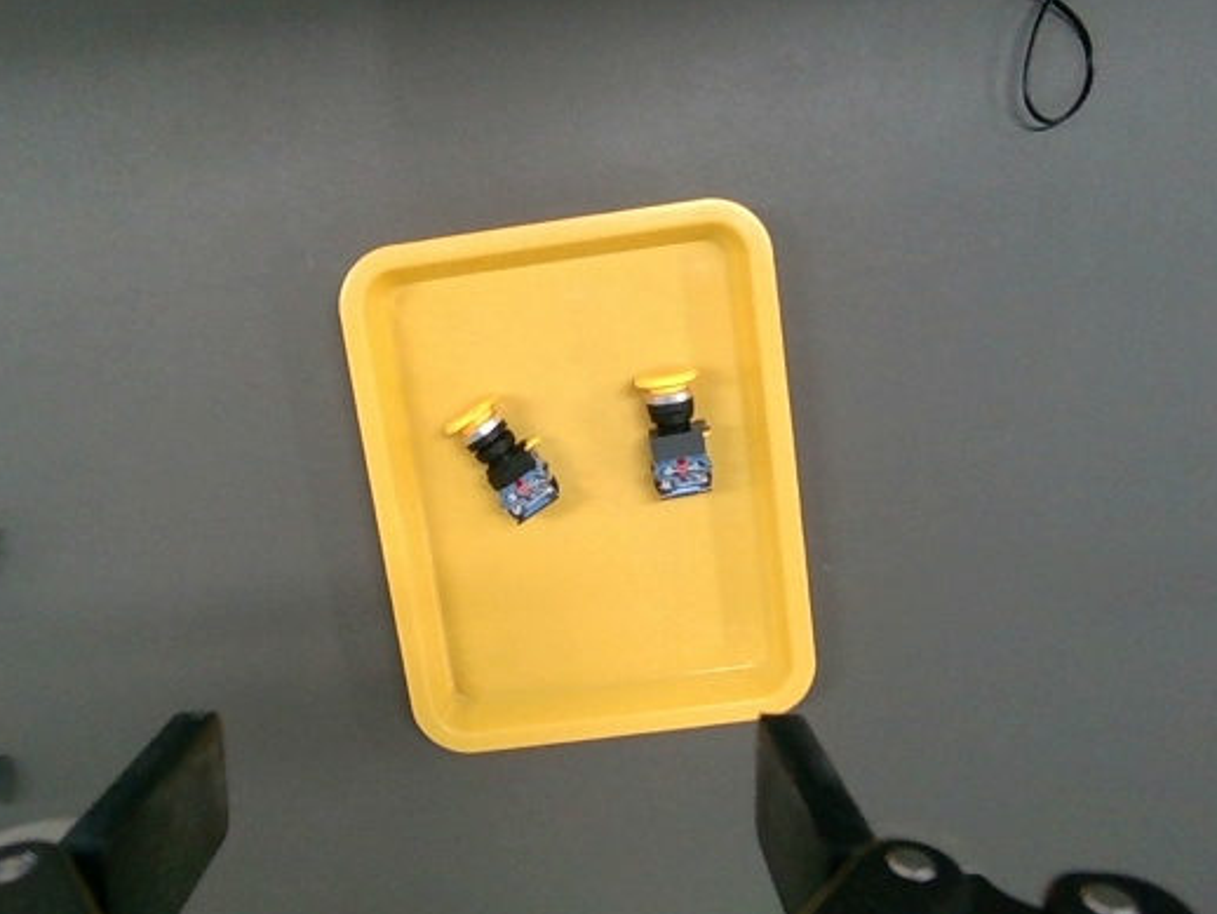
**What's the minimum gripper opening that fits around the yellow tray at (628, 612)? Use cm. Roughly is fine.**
approximately 27 centimeters

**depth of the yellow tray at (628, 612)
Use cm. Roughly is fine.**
approximately 61 centimeters

